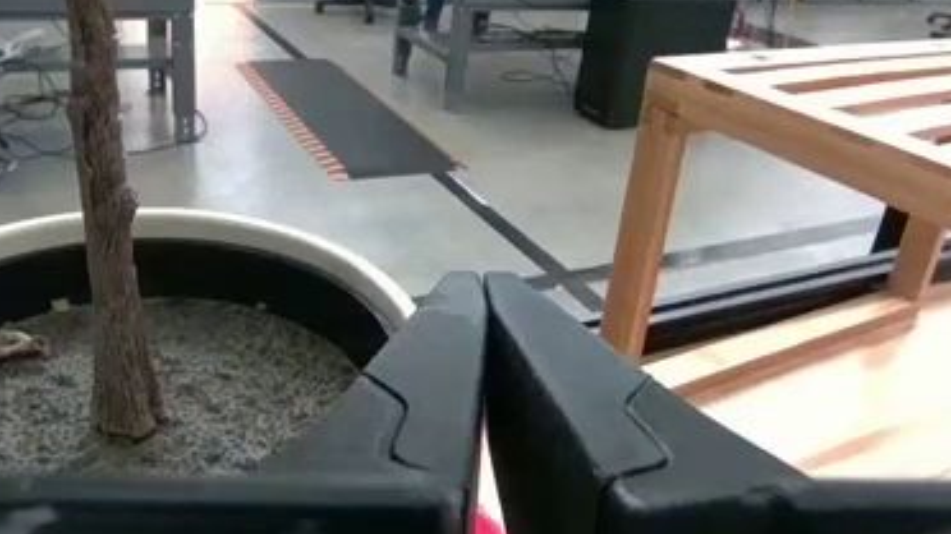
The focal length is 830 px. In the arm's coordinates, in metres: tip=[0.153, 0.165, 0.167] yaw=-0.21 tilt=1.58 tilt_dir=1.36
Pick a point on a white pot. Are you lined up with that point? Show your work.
White pot: at (19, 238)
Going straight down, the gripper lands: below the image
Offset right in the image ≈ -0.147 m
Offset up in the image ≈ 0.178 m
Image right, in the arm's axes = (cos(yaw), sin(yaw)) = (cos(-0.21), sin(-0.21)) = (0.978, -0.208)
Image up, in the arm's axes = (-sin(yaw), cos(yaw)) = (0.208, 0.978)
Move = offset right · image right + offset up · image up = -0.147 · (0.978, -0.208) + 0.178 · (0.208, 0.978) = (-0.107, 0.205) m
Goal = tip + move = (0.153, 0.165) + (-0.107, 0.205) = (0.046, 0.370) m
Length of the move = √((-0.107)² + 0.205²) = 0.231 m
Lined up (within 0.02 m)? 0.231 ≥ 0.02, so no
